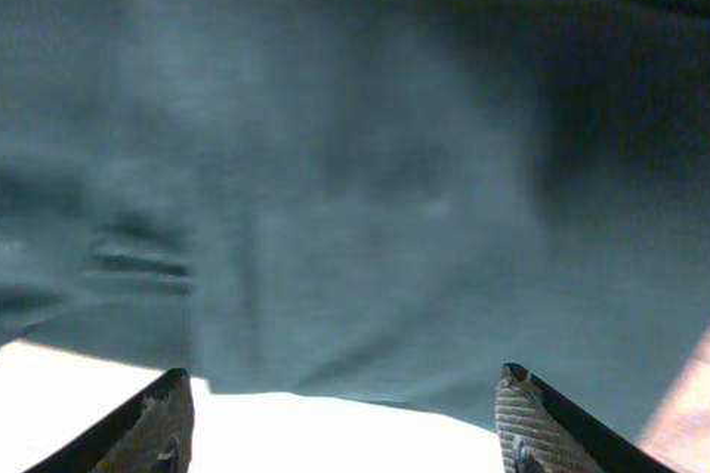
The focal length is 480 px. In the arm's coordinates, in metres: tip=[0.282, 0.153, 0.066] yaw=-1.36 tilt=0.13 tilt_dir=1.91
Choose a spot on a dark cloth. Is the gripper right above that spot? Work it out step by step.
Dark cloth: at (351, 182)
Where the gripper would land: (372, 233)
Gap right in the image ≈ -0.007 m
Gap up in the image ≈ 0.018 m
Image right, in the arm's axes = (cos(yaw), sin(yaw)) = (cos(-1.36), sin(-1.36)) = (0.209, -0.978)
Image up, in the arm's axes = (-sin(yaw), cos(yaw)) = (0.978, 0.209)
Move = gap right × image right + gap up × image up = -0.007 × (0.209, -0.978) + 0.018 × (0.978, 0.209) = (0.016, 0.011) m
Goal = tip + move = (0.282, 0.153) + (0.016, 0.011) = (0.298, 0.164) m
Length of the move = √(0.016² + 0.011²) = 0.019 m
Lined up (within 0.02 m)? 0.019 < 0.02, so yes
